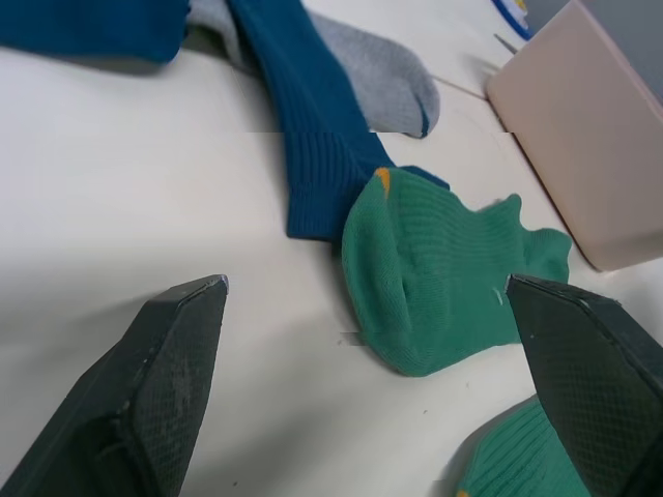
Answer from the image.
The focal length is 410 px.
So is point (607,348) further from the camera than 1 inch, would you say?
Yes.
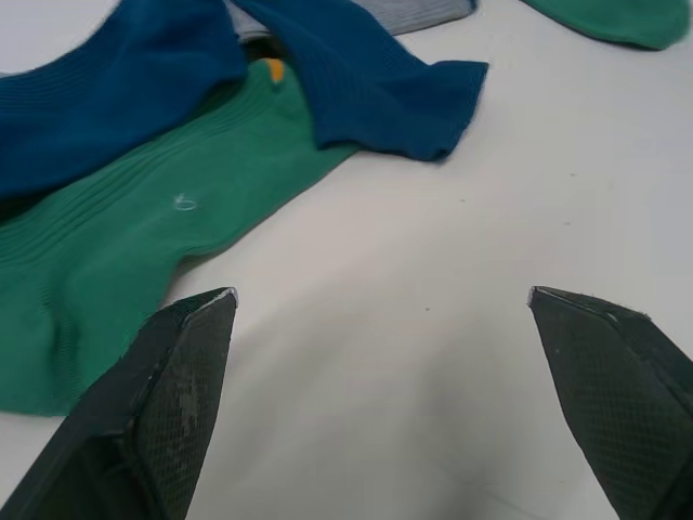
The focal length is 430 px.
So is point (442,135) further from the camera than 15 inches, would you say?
No.
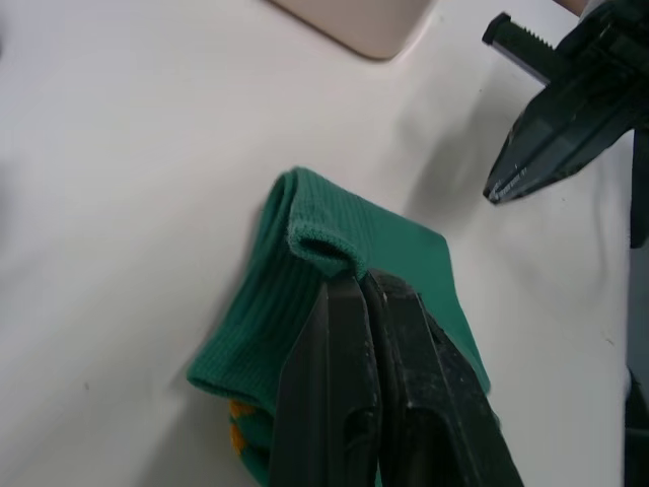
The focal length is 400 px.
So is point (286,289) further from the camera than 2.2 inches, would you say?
Yes.
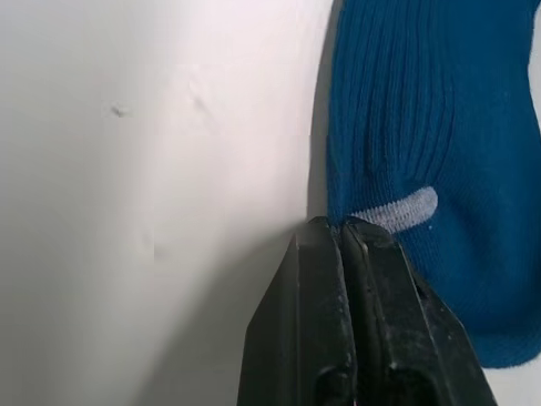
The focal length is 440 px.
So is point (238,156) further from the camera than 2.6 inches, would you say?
Yes.
